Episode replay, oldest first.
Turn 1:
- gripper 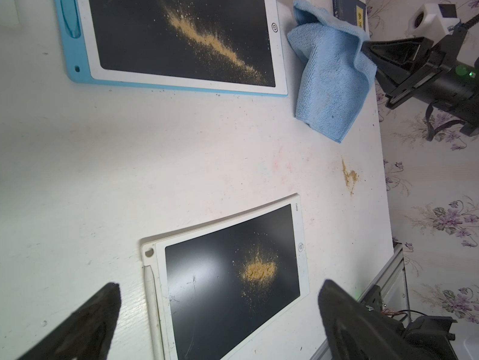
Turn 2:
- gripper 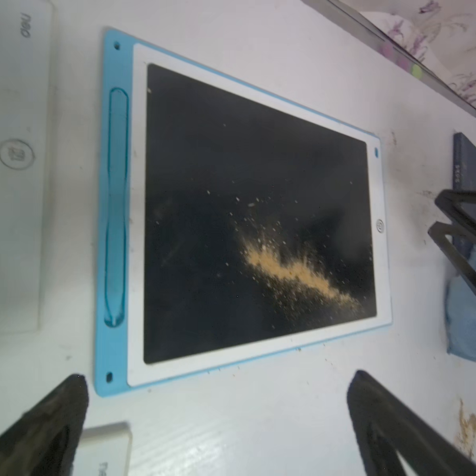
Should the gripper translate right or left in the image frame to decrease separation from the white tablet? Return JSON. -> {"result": "right"}
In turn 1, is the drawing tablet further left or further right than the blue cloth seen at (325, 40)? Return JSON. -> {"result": "left"}
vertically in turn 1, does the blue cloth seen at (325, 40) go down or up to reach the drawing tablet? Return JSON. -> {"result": "down"}
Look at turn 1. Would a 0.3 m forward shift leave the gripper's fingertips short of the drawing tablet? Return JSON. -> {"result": false}
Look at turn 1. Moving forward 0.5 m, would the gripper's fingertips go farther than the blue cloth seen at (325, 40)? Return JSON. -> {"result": true}
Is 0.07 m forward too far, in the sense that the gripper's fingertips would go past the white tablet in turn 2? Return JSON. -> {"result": false}
